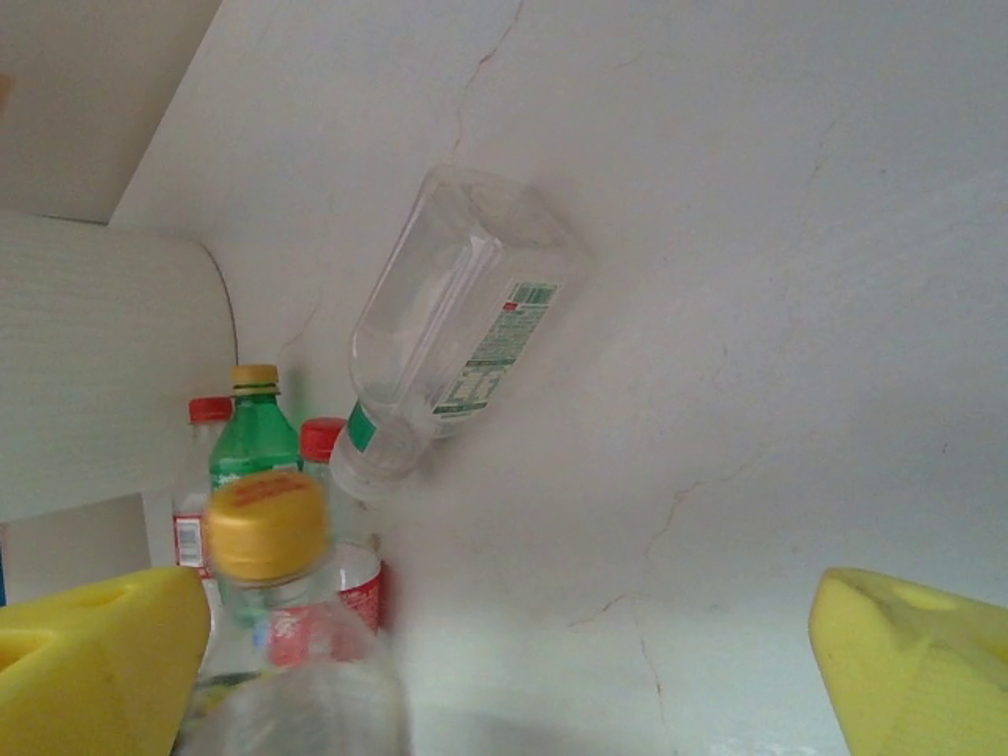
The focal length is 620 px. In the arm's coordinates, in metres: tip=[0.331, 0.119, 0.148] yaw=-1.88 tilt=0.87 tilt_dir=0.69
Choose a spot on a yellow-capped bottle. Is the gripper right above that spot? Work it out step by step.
Yellow-capped bottle: pixel (268, 536)
Where the gripper would land: (819, 474)
Error right in the image ≈ -0.085 m
Error up in the image ≈ -0.008 m
Image right, in the arm's axes = (cos(yaw), sin(yaw)) = (cos(-1.88), sin(-1.88)) = (-0.304, -0.953)
Image up, in the arm's axes = (-sin(yaw), cos(yaw)) = (0.953, -0.304)
Move = error right * image right + error up * image up = -0.085 * (-0.304, -0.953) + (-0.008) * (0.953, -0.304) = (0.018, 0.083) m
Goal = tip + move = (0.331, 0.119) + (0.018, 0.083) = (0.349, 0.202) m
Distance to move = sqrt(0.018^2 + 0.083^2) = 0.085 m
Lined up (within 0.02 m)? 0.085 >= 0.02, so no
